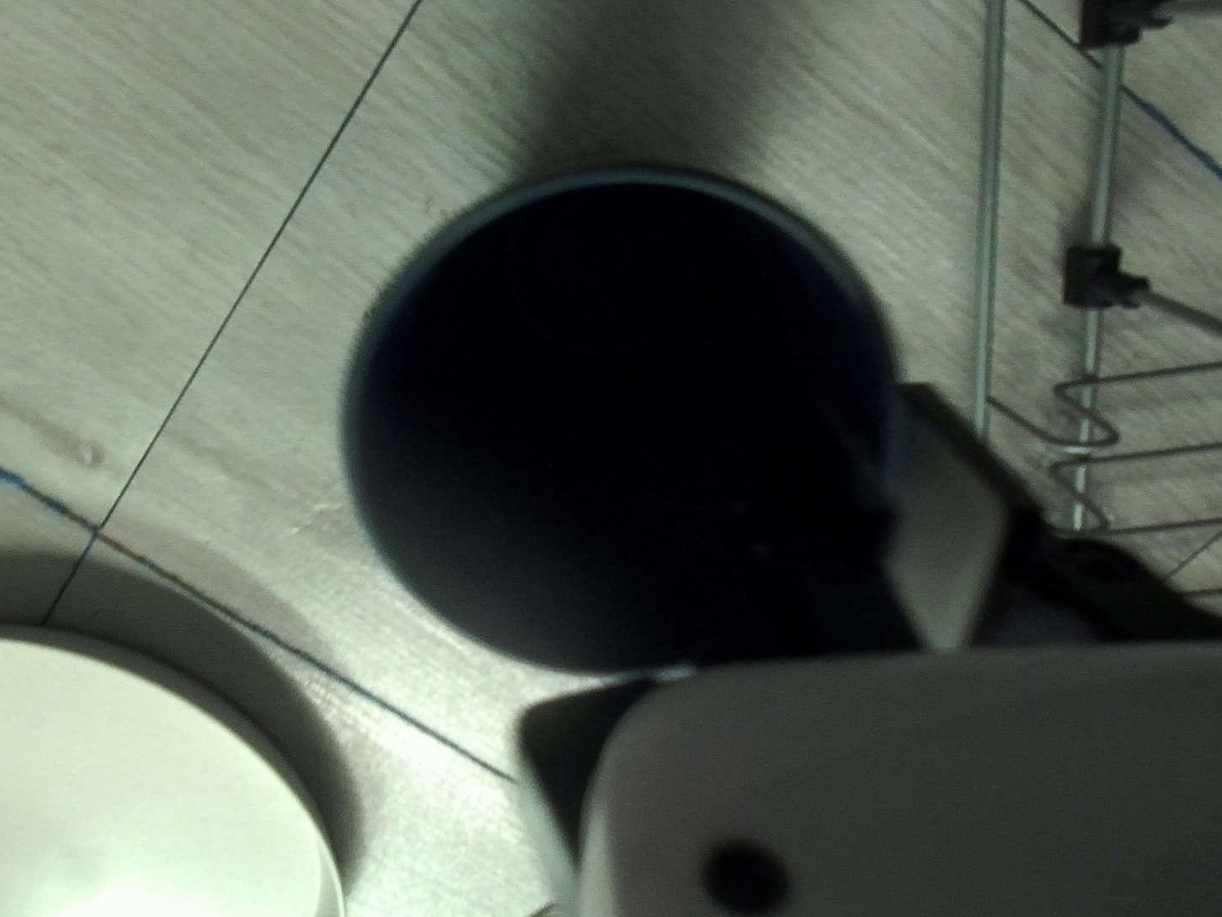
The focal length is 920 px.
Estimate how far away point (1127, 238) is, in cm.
26.2
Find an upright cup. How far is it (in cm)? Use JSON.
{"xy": [399, 562], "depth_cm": 15.2}
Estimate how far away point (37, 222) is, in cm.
28.5
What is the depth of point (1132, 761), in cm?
7.5
